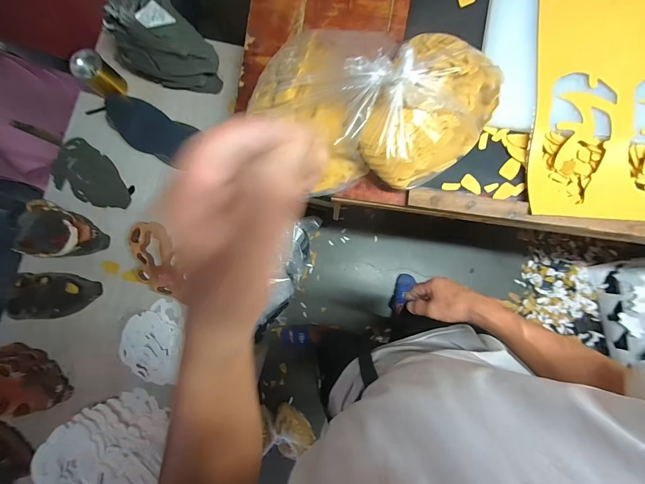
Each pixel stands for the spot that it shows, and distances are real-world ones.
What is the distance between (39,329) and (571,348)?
106.4 centimetres

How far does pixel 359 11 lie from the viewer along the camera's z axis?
1.957 feet

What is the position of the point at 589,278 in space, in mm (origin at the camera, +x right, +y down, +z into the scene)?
(1197, 163, 1329)

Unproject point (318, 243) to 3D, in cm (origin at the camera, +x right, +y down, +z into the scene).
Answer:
(-1.9, 0.6, 143.8)

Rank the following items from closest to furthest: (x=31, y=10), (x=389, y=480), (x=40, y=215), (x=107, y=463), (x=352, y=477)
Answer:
(x=389, y=480) → (x=352, y=477) → (x=107, y=463) → (x=40, y=215) → (x=31, y=10)

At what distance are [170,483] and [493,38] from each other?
795 mm

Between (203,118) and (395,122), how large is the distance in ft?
1.772

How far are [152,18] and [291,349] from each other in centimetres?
125.6

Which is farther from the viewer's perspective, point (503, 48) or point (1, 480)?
point (1, 480)

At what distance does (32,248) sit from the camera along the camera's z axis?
2.155ft

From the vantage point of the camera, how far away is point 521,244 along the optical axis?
1.396m

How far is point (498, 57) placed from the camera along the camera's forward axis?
1.820ft

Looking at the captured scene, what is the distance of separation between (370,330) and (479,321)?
3.207ft

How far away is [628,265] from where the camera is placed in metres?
1.225

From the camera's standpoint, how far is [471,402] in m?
0.286

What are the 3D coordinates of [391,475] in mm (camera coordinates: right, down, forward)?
(61, 204, 260)

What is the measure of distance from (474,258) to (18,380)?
5.296ft

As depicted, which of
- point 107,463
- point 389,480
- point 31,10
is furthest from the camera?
point 31,10

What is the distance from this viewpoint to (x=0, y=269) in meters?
1.118

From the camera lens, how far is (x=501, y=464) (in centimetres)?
21.8

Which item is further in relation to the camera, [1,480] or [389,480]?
[1,480]

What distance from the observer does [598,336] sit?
1294 mm

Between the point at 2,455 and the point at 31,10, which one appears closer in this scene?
the point at 2,455
